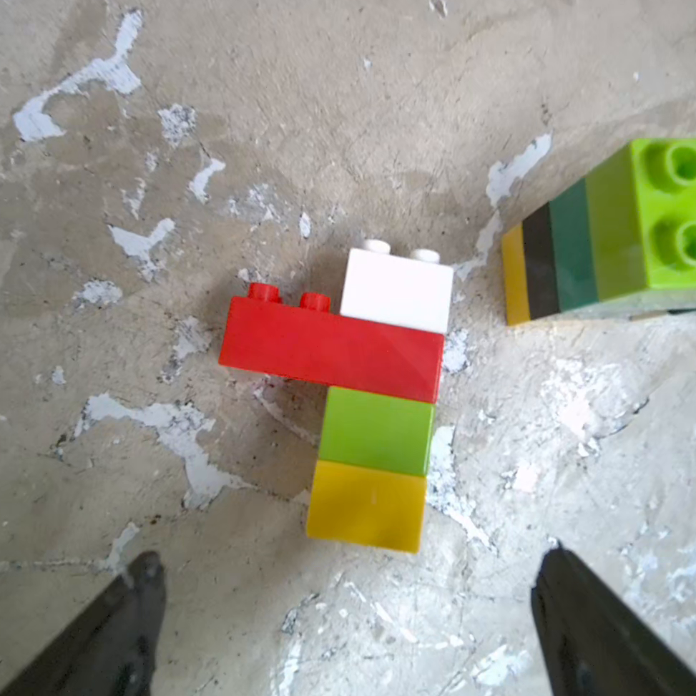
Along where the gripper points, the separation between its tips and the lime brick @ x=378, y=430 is 46 millimetres.
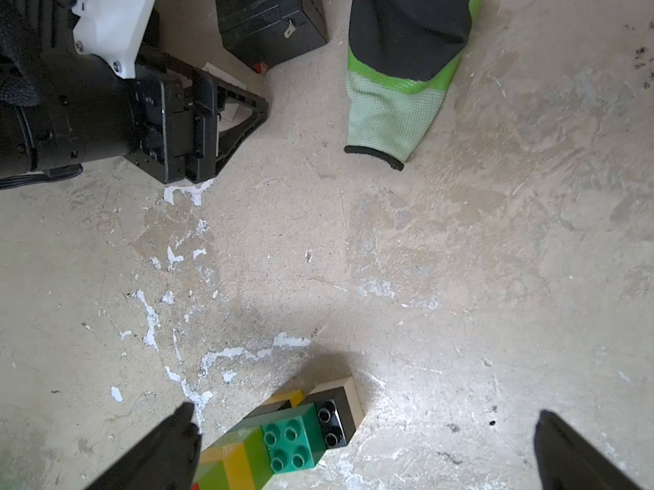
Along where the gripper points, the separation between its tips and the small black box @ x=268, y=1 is 228 millimetres.
